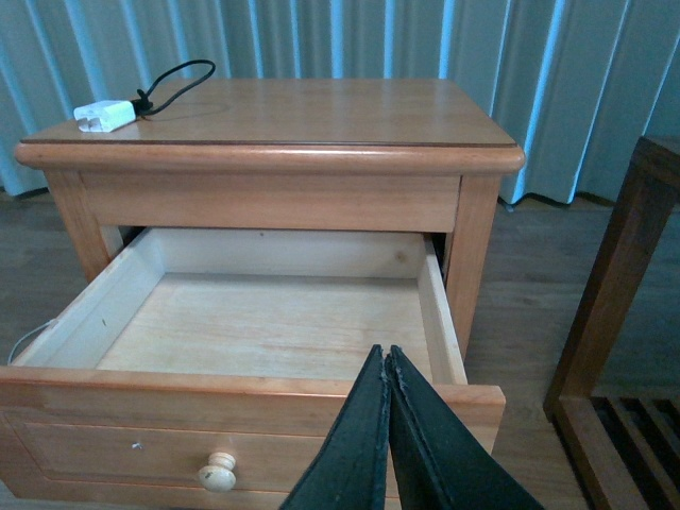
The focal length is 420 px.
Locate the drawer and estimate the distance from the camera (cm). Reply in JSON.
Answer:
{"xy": [256, 408], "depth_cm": 27.2}

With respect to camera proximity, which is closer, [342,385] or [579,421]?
[342,385]

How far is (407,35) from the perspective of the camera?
51.75 inches

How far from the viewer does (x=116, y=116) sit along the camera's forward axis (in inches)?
16.99

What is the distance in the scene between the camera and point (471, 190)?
0.403m

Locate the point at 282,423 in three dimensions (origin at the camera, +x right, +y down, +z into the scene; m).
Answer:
(-0.039, 0.108, 0.278)

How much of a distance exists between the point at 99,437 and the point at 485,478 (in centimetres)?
31.9

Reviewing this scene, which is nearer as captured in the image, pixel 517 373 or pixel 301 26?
pixel 517 373

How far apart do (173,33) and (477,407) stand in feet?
4.555

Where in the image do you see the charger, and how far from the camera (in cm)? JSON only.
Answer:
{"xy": [104, 113], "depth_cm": 41.9}

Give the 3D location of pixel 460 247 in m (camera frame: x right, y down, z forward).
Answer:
(0.124, -0.014, 0.437)

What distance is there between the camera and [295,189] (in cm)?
41.5

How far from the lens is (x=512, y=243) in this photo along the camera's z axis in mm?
1236

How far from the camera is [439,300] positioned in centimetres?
39.7

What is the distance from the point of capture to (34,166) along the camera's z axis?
1.350 ft

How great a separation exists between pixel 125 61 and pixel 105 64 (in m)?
0.071

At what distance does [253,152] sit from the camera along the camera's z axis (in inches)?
15.38

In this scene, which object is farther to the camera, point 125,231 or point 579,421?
point 579,421

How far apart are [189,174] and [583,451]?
641 mm
